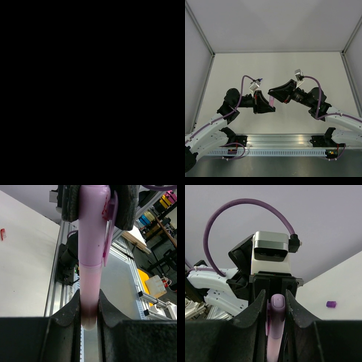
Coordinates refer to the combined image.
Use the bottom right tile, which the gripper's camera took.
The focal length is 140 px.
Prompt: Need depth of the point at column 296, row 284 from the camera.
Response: 19 centimeters.

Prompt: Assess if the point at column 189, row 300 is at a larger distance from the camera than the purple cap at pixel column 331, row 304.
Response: Yes.

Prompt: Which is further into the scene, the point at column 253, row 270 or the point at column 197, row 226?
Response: The point at column 197, row 226.

